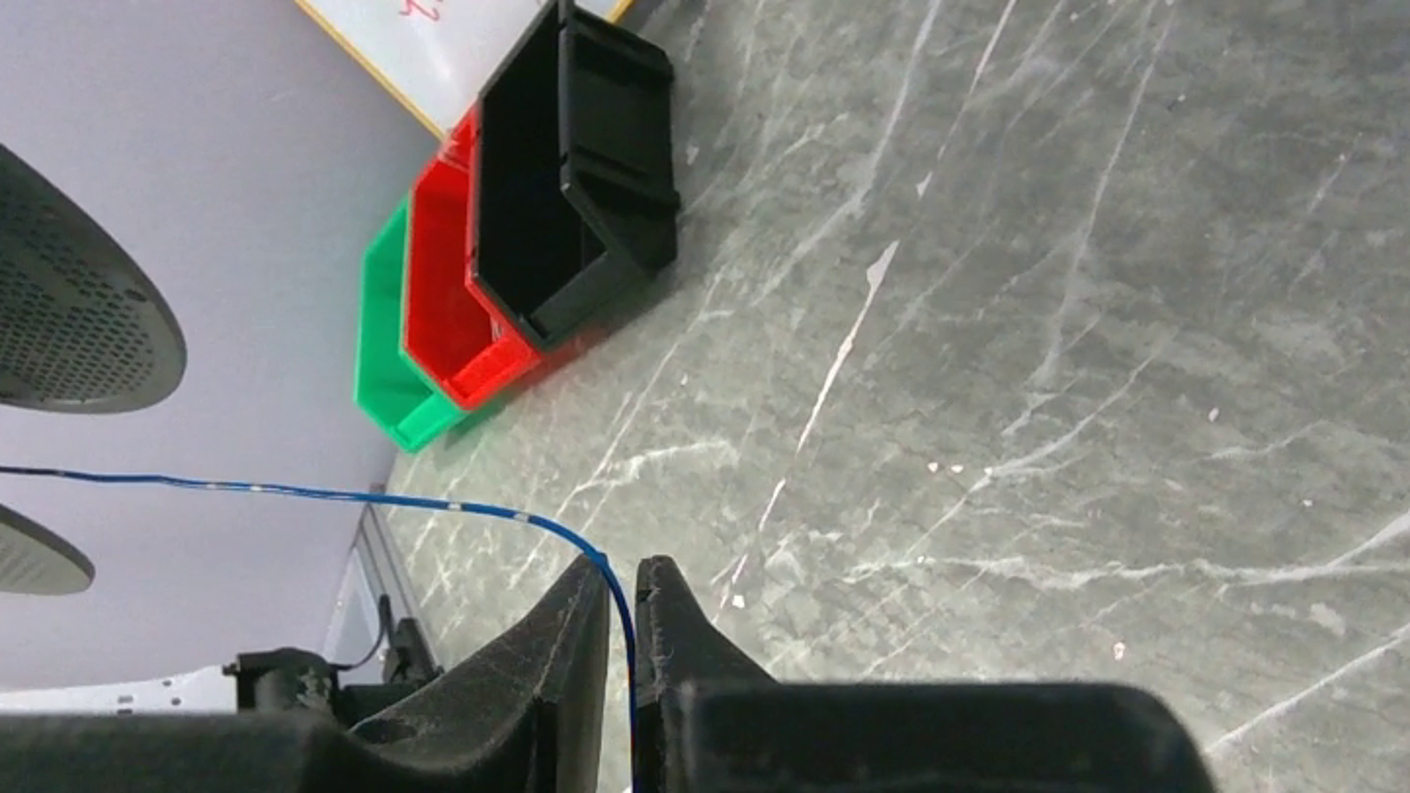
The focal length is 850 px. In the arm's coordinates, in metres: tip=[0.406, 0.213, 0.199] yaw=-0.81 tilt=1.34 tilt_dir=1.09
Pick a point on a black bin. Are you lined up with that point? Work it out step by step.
Black bin: at (565, 180)
Spot straight below the gripper: (1147, 635)
Gap right in the picture ≈ -0.213 m
Gap up in the picture ≈ 0.246 m
Picture right, in the arm's axes = (cos(yaw), sin(yaw)) = (cos(-0.81), sin(-0.81)) = (0.689, -0.724)
Picture up, in the arm's axes = (-sin(yaw), cos(yaw)) = (0.724, 0.689)
Move = gap right × picture right + gap up × picture up = -0.213 × (0.689, -0.724) + 0.246 × (0.724, 0.689) = (0.031, 0.324) m
New position = tip + move = (0.406, 0.213) + (0.031, 0.324) = (0.437, 0.537) m
Distance to move = √(0.031² + 0.324²) = 0.325 m
Lined up (within 0.02 m)? 0.325 ≥ 0.02, so no
